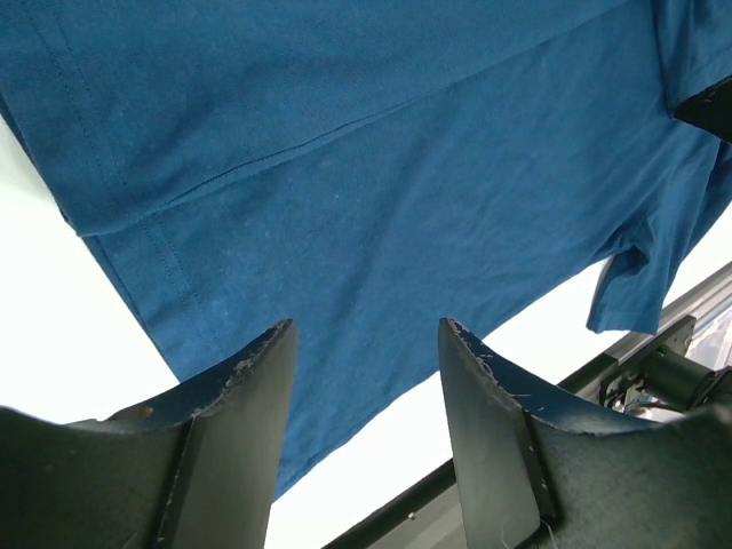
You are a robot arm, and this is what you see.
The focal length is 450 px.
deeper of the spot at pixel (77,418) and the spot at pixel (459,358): the spot at pixel (77,418)
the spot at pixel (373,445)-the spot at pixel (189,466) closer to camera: the spot at pixel (189,466)
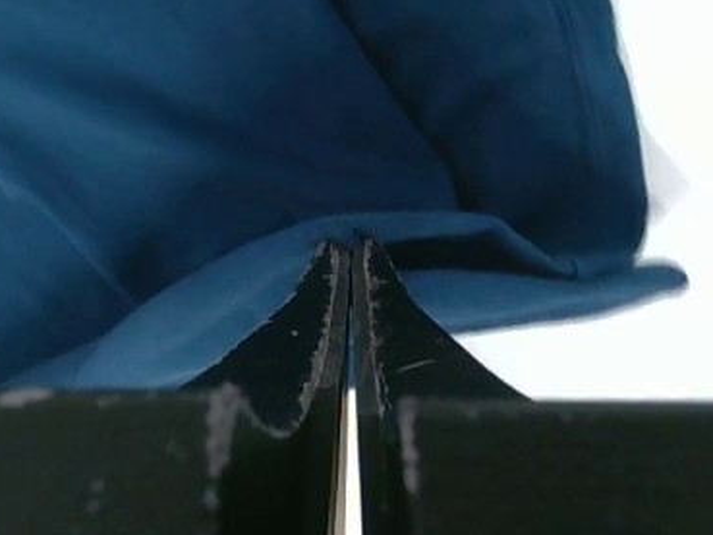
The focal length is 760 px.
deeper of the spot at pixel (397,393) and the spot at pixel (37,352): the spot at pixel (37,352)
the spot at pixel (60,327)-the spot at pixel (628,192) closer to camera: the spot at pixel (628,192)
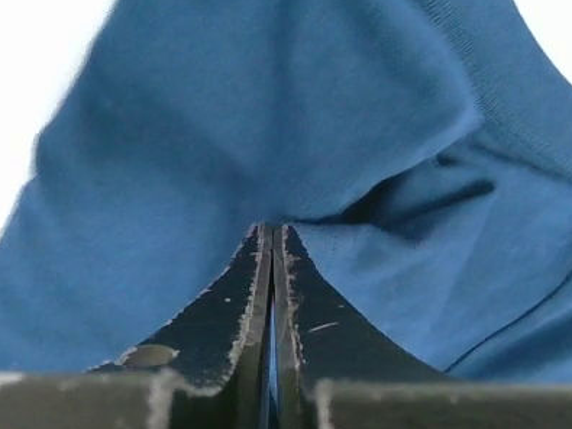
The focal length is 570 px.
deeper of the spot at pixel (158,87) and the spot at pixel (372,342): the spot at pixel (158,87)
